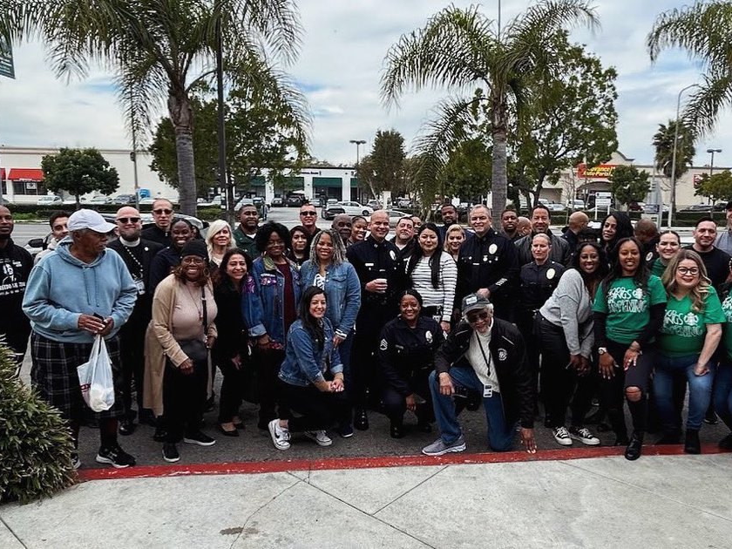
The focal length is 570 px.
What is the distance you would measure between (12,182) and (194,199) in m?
72.2

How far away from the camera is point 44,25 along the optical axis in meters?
8.50

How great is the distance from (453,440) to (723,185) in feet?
180

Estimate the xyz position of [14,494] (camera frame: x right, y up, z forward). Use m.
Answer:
(-1.99, -1.25, 3.37)

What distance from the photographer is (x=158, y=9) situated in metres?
9.01

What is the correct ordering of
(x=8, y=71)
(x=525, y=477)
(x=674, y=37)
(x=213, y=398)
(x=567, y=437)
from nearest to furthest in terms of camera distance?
(x=525, y=477) < (x=567, y=437) < (x=213, y=398) < (x=8, y=71) < (x=674, y=37)

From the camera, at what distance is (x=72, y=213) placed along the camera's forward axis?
3875 mm

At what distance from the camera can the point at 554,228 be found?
1366 inches

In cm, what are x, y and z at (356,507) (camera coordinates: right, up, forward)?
(-5, -135, 328)

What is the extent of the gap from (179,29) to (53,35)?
5.90ft

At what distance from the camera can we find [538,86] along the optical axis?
10.1 m

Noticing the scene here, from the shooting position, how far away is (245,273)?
4.57 meters

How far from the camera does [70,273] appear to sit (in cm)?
370

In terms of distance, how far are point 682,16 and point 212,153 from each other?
18.6 meters

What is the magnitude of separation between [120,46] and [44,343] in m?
7.01

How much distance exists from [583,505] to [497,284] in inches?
92.1

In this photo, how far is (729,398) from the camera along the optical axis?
12.7ft

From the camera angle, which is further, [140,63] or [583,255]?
[140,63]

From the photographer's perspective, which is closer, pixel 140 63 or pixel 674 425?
pixel 674 425

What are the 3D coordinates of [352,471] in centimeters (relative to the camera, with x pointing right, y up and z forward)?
(-8, -130, 373)

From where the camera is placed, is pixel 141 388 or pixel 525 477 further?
pixel 141 388

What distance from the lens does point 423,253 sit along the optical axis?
5.15m

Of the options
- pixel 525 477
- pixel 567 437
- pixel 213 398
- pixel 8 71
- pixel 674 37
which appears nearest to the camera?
pixel 525 477
